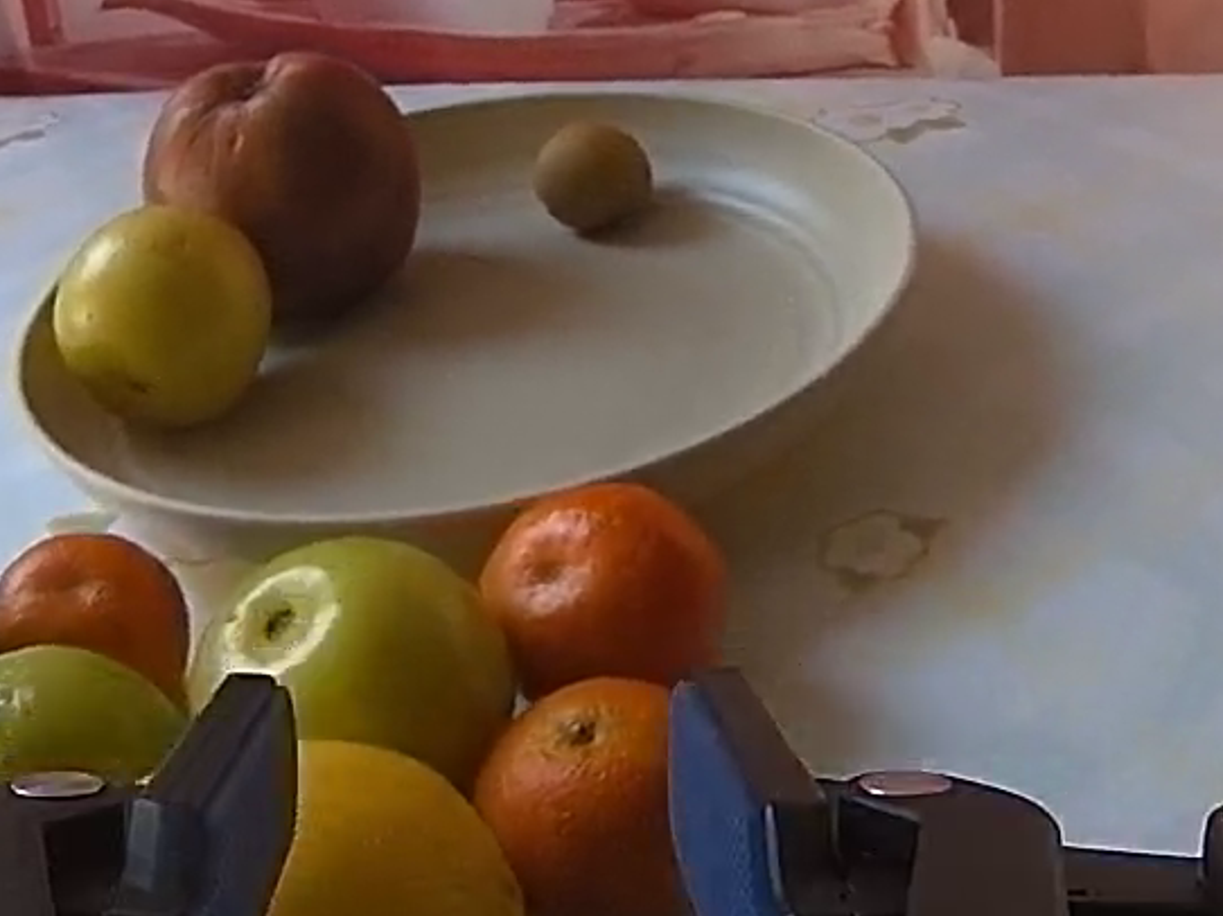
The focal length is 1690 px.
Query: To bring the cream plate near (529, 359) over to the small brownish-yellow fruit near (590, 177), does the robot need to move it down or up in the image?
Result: up
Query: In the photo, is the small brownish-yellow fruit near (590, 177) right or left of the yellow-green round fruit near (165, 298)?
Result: right
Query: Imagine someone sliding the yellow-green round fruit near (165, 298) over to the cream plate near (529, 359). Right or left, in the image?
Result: right
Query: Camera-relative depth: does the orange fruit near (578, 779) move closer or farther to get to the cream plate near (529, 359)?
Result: farther
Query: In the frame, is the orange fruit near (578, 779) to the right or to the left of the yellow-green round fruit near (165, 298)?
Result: right
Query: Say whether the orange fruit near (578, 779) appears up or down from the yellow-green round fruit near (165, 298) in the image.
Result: down
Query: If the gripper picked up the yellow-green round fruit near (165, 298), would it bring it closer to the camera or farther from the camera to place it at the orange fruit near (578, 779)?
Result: closer
